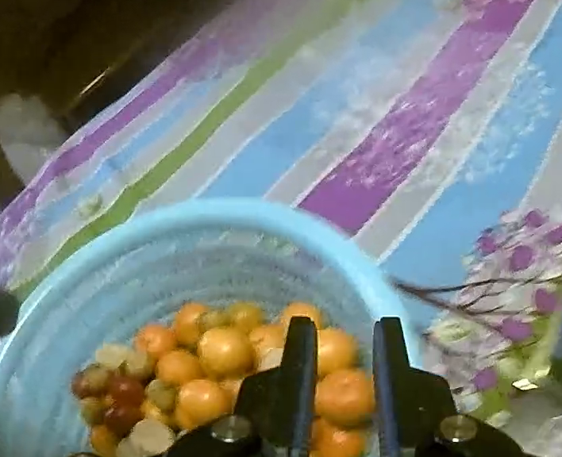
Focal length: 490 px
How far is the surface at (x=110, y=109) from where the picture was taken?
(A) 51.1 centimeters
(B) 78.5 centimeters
(B)
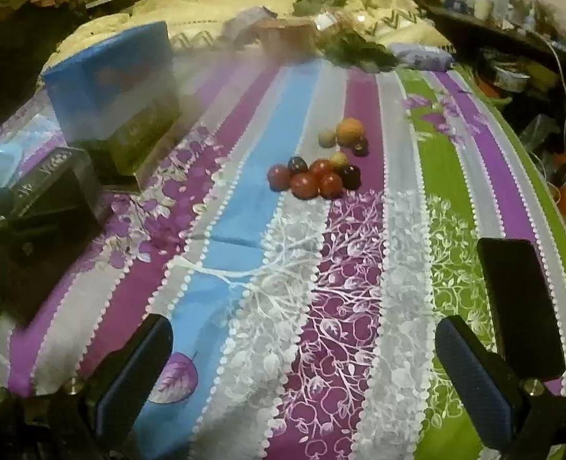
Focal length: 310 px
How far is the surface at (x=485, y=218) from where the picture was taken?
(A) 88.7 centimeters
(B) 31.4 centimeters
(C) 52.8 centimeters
(B)
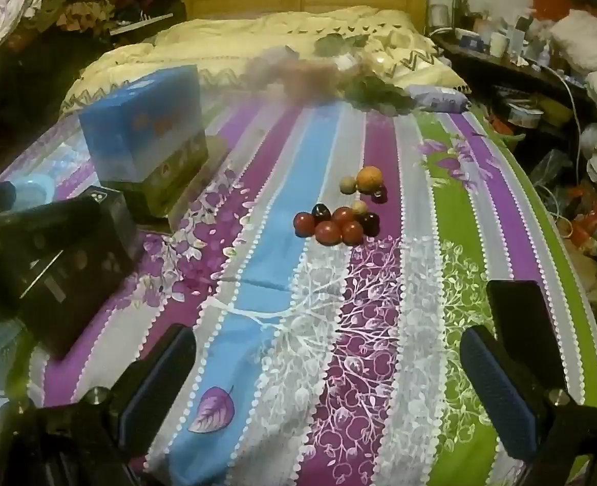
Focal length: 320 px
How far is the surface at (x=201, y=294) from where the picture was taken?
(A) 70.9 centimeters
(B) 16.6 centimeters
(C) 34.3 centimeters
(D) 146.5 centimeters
(C)
